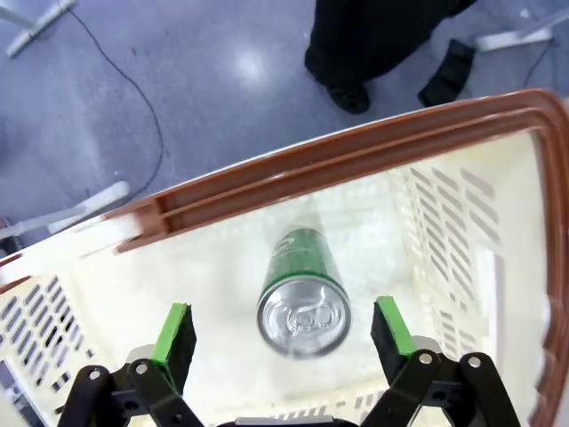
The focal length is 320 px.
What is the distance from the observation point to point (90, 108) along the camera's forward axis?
110.2 centimetres

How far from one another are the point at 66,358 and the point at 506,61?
1621mm

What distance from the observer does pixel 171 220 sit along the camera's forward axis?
0.282 feet

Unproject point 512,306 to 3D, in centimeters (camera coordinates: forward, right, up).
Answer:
(12.3, 11.0, -4.2)

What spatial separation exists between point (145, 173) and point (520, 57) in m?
1.65

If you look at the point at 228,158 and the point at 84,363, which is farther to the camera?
the point at 228,158

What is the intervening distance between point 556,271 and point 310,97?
1.07 m

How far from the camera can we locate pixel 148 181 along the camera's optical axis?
3.700ft

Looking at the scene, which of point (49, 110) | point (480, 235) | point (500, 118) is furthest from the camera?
point (49, 110)

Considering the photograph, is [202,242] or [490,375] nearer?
[490,375]

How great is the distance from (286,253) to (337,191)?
99 millimetres

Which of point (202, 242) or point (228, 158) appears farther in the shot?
point (228, 158)

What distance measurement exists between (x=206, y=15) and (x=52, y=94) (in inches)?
30.57

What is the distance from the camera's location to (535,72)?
101.0cm

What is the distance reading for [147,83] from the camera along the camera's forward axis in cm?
108.1

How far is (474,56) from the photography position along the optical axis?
103.7 cm

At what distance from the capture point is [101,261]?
0.30m

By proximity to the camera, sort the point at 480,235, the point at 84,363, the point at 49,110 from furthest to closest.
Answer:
the point at 49,110 → the point at 84,363 → the point at 480,235

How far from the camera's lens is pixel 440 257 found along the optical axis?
21.6cm

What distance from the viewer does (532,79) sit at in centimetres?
101.7

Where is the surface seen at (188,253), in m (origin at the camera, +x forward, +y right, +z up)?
(0.297, -0.090, -0.033)

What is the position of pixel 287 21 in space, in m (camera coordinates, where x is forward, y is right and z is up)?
(1.019, 0.016, 0.713)

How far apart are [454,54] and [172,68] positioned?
1099 mm
